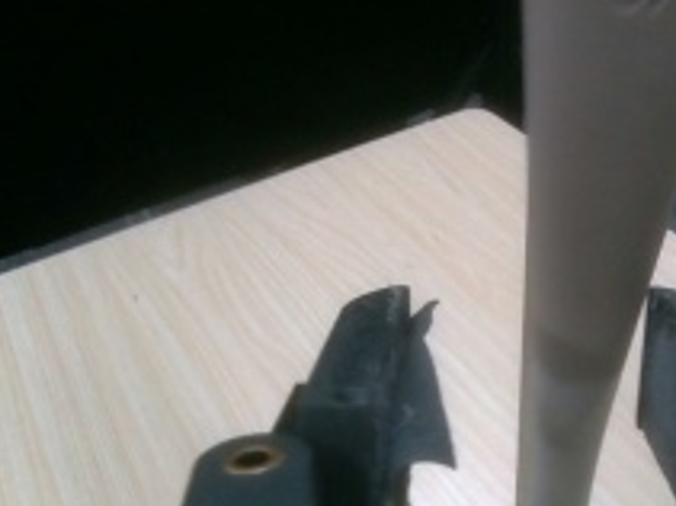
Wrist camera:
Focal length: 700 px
1. please estimate depth for the surface at 338,437
Give it in cm. Number only.
7.4
2. Which is the closer of the two, the surface at 155,113 or the surface at 219,283?
surface at 219,283
3. What is the depth value of the surface at 33,171, in cm? Number only.
82.7
4. Quick sanity check: the surface at 482,283 more than 90 cm out from the camera? (yes/no)
No.
5. How far away does the surface at 469,389 sit from the point where this was shot, in cm? Number only.
46.5
6. How far is the surface at 33,171 located from the surface at 338,437, in cm? Number only.
82.6
7. camera to the surface at 33,17 distance pls
Give it in cm. Number only.
76.0
